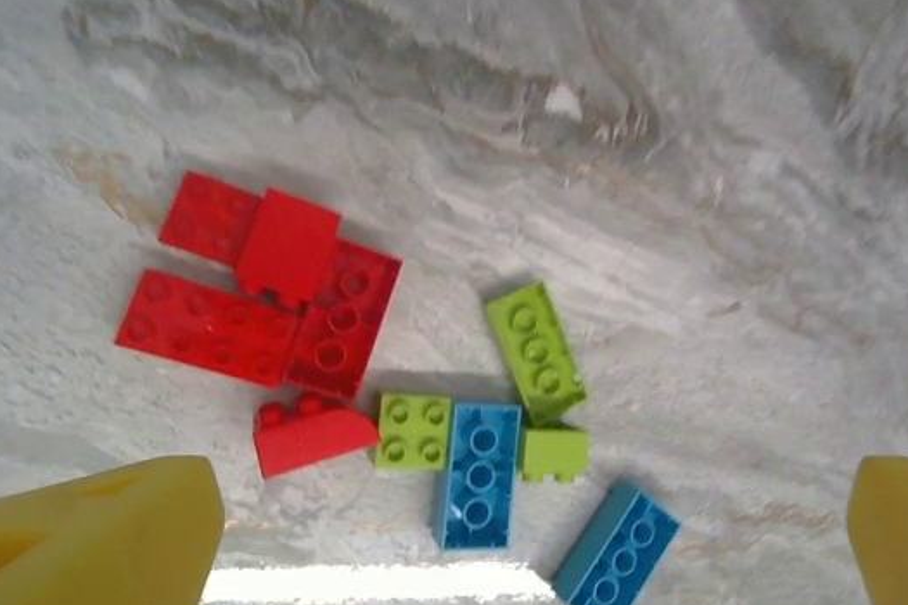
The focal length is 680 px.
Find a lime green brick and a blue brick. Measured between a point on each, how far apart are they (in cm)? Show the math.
Lime green brick: pixel (414, 424), depth: about 29.7 cm
Blue brick: pixel (606, 571), depth: about 32.8 cm
Gap in the image plane: about 11.9 cm
Depth gap = 32.8 - 29.7 = 3.1 cm
Total distance = sqrt(gap in the image plane^2 + depth gap^2) = sqrt(11.9^2 + 3.1^2) = 12.3 cm
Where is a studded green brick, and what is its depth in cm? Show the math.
Location: (556, 450)
Edge pixels: (554, 427), (554, 477)
Apparent span = 477 - 427 = 50 px
Physical span: about 2.3 cm
Depth = focal length * physical span / apparent span = 680 * 2.3 / 50 = 31.3 cm
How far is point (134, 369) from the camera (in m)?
0.28
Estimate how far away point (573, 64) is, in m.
0.36
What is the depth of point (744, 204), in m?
0.40
